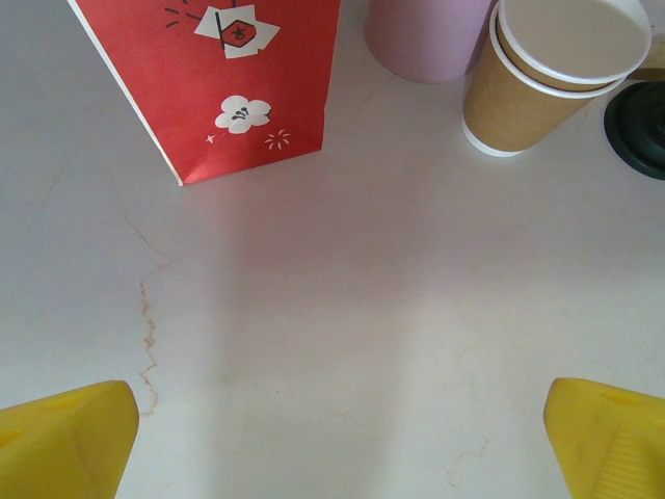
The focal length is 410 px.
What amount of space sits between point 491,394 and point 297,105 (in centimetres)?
22.5

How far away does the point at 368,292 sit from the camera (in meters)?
0.28

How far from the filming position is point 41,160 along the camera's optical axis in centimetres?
29.9

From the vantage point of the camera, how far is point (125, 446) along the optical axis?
9.2 centimetres

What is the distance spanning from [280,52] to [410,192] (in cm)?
14.4

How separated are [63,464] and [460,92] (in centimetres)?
35.1

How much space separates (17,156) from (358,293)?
10.65 inches

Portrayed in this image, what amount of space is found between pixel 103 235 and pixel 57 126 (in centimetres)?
10.0

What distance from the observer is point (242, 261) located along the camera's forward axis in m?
0.28

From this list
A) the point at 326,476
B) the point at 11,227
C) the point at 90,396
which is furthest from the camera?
the point at 11,227

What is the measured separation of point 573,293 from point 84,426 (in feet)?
1.01

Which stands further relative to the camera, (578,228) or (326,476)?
(578,228)

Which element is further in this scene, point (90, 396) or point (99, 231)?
point (99, 231)

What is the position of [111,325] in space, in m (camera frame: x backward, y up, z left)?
(-0.267, -0.051, 0.146)

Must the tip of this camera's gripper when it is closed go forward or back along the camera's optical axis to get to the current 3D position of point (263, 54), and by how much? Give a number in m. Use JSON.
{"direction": "forward", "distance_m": 0.113}

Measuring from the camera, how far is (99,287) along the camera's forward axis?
0.27 metres

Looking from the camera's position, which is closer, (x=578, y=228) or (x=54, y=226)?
(x=54, y=226)

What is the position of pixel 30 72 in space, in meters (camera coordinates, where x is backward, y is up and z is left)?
(-0.321, 0.140, 0.240)

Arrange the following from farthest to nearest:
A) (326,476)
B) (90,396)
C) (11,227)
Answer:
(11,227) > (326,476) > (90,396)

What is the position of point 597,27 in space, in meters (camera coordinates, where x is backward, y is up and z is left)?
(-0.235, 0.129, -0.154)

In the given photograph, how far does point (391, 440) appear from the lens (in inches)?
10.07

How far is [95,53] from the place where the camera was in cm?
33.0

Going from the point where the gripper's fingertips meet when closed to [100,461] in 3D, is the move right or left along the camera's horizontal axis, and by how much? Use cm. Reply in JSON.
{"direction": "left", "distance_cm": 4.9}

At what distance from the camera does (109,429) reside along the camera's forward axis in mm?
86

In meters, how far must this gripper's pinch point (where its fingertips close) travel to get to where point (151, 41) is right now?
0.17

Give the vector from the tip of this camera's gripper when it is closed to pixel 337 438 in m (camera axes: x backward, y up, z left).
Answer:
(-0.161, -0.083, -0.001)

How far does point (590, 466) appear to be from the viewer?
0.261ft
